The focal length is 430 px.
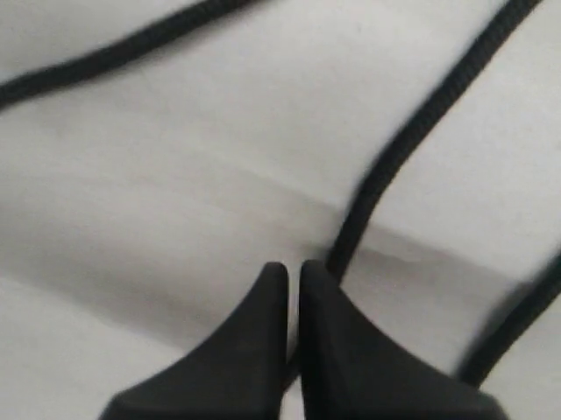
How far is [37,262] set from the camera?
16.3 cm

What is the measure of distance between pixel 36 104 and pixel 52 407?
125 millimetres

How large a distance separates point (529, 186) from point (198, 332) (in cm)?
12.5

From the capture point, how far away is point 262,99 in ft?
0.450

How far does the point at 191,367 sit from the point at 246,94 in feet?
0.302

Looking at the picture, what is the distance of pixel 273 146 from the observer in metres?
0.141

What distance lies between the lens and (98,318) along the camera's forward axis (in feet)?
0.549

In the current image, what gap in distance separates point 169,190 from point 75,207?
0.036 metres

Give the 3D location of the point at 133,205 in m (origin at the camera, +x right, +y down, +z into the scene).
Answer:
(-0.051, 0.004, 0.152)

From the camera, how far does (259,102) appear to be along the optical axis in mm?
137

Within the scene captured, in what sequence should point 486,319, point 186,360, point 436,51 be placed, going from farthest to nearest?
1. point 486,319
2. point 436,51
3. point 186,360

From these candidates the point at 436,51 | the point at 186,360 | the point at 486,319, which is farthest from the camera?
the point at 486,319

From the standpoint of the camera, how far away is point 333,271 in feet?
0.493

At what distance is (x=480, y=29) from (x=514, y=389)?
124 mm

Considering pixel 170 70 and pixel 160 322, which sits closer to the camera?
pixel 170 70

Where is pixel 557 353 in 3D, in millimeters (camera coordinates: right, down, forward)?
(96, 55, 150)

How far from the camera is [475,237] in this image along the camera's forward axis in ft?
0.467

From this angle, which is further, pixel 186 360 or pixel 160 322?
pixel 160 322

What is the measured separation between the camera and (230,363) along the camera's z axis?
2.64 inches

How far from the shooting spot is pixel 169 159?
146 mm

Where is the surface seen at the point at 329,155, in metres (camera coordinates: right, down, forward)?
(0.016, -0.012, 0.140)

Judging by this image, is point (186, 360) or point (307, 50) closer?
point (186, 360)

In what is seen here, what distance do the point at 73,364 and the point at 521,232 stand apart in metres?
0.173
